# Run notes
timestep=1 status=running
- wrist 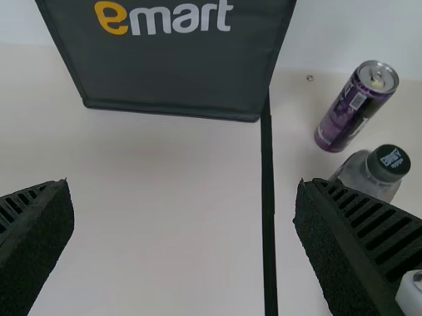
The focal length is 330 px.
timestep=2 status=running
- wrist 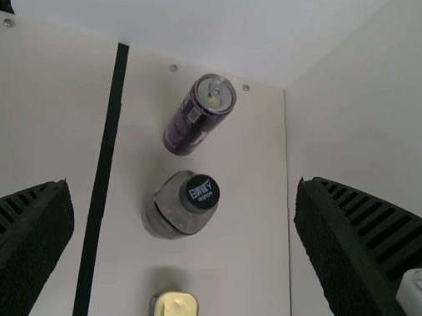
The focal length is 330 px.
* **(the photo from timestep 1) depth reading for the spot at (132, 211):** 0.463 m
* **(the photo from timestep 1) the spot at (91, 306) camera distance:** 0.399 m
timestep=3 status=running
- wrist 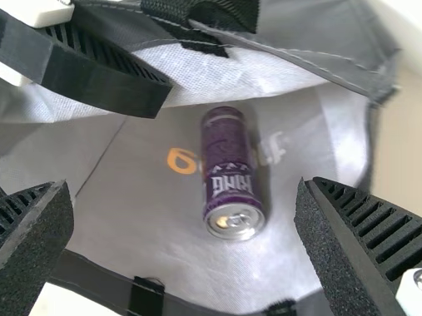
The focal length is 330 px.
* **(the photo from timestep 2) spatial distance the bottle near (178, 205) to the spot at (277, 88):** 0.390 m
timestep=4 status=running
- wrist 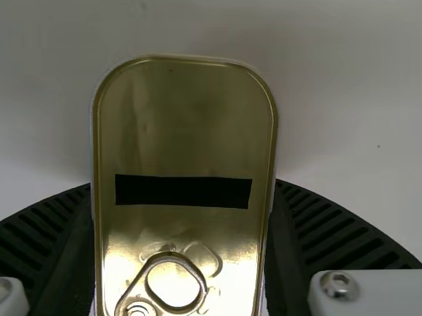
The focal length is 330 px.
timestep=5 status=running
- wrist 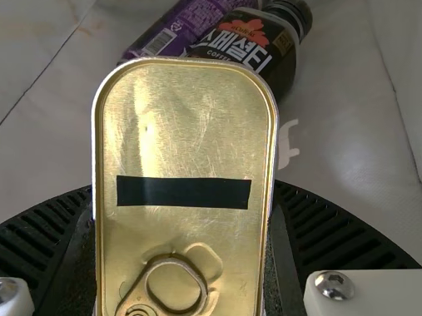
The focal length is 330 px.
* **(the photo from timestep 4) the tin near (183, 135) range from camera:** 0.102 m
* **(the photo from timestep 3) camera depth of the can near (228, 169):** 0.307 m
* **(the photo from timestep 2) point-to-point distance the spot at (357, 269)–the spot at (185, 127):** 0.377 m
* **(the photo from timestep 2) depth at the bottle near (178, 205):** 0.348 m
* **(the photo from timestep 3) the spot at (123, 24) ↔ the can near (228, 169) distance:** 0.173 m
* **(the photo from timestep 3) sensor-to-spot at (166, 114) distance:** 0.428 m
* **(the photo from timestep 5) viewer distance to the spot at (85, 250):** 0.087 m
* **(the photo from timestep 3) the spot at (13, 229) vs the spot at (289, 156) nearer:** the spot at (13, 229)
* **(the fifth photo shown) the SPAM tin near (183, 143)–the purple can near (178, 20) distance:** 0.189 m
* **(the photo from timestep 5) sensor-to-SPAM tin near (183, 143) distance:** 0.097 m
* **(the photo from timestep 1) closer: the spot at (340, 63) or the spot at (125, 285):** the spot at (125, 285)
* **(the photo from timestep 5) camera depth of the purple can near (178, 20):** 0.255 m
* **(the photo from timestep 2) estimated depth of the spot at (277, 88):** 0.648 m
